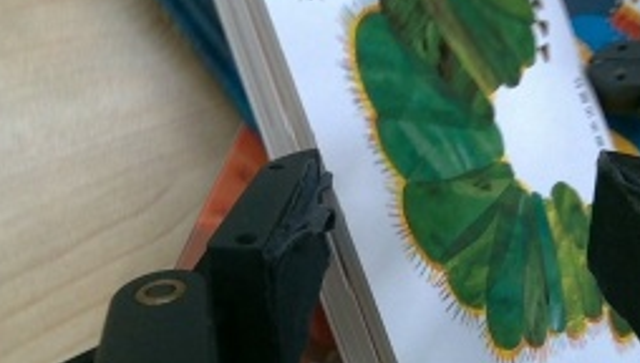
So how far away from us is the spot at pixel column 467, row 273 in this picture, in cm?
13 centimetres.
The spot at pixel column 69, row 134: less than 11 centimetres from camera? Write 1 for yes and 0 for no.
0
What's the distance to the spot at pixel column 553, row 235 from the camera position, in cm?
16 centimetres.
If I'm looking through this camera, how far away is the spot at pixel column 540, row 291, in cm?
14 centimetres.
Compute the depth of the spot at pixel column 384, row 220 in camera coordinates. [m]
0.12 metres.
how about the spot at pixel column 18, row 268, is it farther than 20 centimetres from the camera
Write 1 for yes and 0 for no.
0
